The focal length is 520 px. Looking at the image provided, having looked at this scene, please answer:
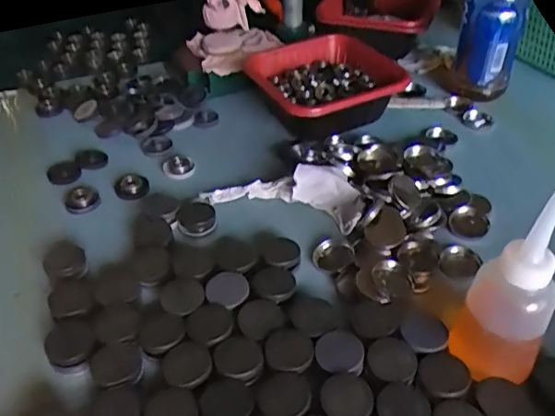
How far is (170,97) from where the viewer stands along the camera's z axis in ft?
2.00

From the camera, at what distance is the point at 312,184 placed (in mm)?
467

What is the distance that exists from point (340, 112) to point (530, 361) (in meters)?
0.30

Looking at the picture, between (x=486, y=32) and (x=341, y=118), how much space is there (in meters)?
0.19

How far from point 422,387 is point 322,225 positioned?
0.651 ft

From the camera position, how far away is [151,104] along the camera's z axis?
59.1 centimetres

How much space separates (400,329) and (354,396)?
6.5 cm

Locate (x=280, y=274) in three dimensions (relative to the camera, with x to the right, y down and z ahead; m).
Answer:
(0.003, 0.052, 0.409)

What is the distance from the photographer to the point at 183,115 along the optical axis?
0.58 m

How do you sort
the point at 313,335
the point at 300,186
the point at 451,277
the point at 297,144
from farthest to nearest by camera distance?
1. the point at 297,144
2. the point at 300,186
3. the point at 451,277
4. the point at 313,335

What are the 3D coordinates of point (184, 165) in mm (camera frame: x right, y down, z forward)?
(-91, -42, 517)

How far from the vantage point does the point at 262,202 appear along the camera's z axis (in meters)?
0.50

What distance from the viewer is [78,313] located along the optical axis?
0.39m

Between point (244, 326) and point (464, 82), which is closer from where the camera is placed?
point (244, 326)

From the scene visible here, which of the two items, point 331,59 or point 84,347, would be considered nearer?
point 84,347

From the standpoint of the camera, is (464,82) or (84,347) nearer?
(84,347)

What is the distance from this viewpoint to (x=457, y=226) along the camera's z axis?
0.47 metres

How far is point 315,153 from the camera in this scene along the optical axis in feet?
1.75

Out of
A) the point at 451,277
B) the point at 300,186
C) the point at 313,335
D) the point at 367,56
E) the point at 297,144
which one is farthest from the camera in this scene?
the point at 367,56

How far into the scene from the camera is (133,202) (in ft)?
1.69

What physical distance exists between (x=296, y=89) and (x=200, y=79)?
12.6 centimetres

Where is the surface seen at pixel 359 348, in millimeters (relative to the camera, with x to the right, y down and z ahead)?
(56, 96, 357)

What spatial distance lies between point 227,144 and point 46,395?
341 mm
